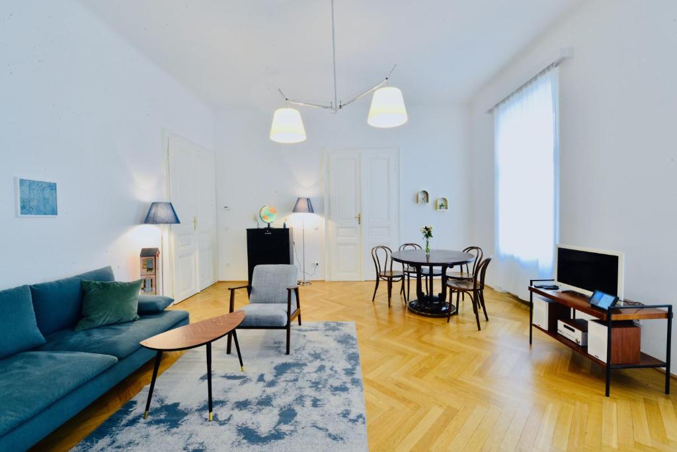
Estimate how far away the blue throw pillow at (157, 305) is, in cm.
285.7
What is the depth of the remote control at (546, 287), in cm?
289.1
